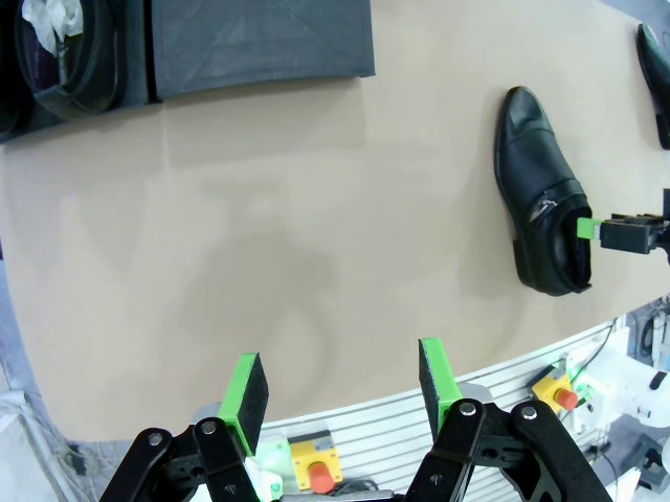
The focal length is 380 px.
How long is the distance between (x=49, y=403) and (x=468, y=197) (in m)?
0.606

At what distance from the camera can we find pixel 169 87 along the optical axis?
30.6 centimetres

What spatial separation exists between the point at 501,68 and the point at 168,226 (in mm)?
471

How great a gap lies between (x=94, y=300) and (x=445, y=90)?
0.489m

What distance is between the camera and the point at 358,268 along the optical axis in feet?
1.419

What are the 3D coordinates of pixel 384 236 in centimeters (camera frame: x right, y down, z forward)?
(5.6, -2.3, 43.5)

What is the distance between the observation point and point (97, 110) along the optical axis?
27.7 centimetres

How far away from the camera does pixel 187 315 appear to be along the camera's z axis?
0.398 meters

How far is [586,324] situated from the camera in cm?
53.0

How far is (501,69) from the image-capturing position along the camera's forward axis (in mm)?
444

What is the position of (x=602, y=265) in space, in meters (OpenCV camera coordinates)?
(0.441, 0.013, 0.523)

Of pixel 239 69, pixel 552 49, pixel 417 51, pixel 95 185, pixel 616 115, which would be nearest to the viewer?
pixel 239 69

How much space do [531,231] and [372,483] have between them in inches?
20.90

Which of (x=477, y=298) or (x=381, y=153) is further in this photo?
(x=477, y=298)

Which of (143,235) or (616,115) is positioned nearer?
(143,235)

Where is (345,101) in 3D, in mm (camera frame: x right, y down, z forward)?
(11, -176, 407)

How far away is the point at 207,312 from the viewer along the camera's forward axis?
40.2cm

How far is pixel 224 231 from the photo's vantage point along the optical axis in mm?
396

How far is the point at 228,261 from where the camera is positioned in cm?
40.1

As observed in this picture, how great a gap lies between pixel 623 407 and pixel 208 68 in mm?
900

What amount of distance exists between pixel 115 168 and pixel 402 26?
37.9cm

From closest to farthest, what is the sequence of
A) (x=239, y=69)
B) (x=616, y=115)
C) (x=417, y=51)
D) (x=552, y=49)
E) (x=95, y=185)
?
(x=239, y=69) → (x=95, y=185) → (x=417, y=51) → (x=552, y=49) → (x=616, y=115)

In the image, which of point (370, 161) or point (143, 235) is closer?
point (143, 235)
